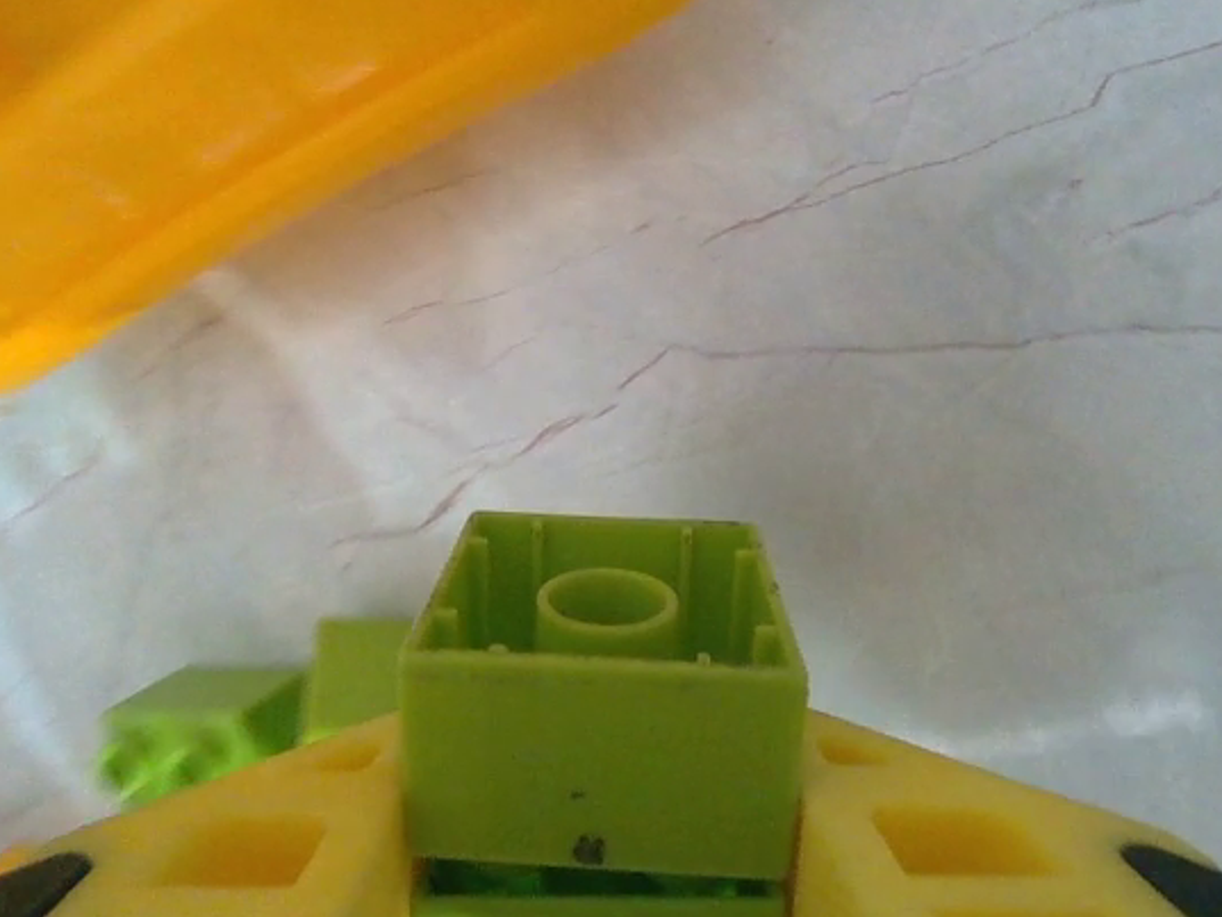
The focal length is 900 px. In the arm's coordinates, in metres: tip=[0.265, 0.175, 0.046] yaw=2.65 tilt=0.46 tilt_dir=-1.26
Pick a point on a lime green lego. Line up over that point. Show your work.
Lime green lego: pixel (599, 720)
Spot straight below the gripper: (597, 756)
Error right in the image ≈ 0.009 m
Error up in the image ≈ 0.016 m
Image right, in the arm's axes = (cos(yaw), sin(yaw)) = (cos(2.65), sin(2.65)) = (-0.882, 0.472)
Image up, in the arm's axes = (-sin(yaw), cos(yaw)) = (-0.472, -0.882)
Move = error right * image right + error up * image up = 0.009 * (-0.882, 0.472) + 0.016 * (-0.472, -0.882) = (-0.015, -0.010) m
Goal = tip + move = (0.265, 0.175) + (-0.015, -0.010) = (0.250, 0.165) m
Distance to move = sqrt((-0.015)^2 + (-0.010)^2) = 0.018 m
Lined up before the move (within 0.02 m)? 0.018 < 0.02, so yes
